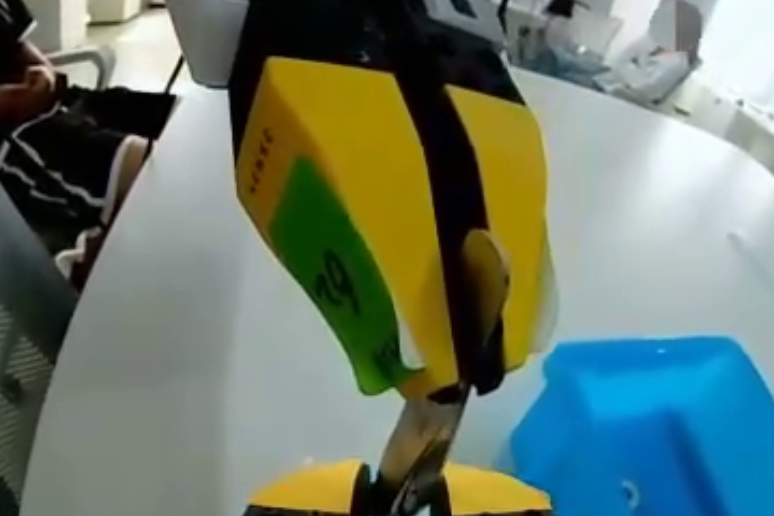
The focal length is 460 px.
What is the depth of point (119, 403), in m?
0.14
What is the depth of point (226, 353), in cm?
17.6
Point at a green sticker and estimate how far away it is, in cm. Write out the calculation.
Pixel: (317, 239)
Endpoints: (284, 187), (399, 378)
Size in the image = √((399 − 284)² + (378 − 187)²) = 223 px
Physical size ≈ 3.2 cm
Distance = focal length × physical size ÷ size in the image = 460 × 3.2 ÷ 223 = 6.6 cm
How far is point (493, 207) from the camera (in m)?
0.07
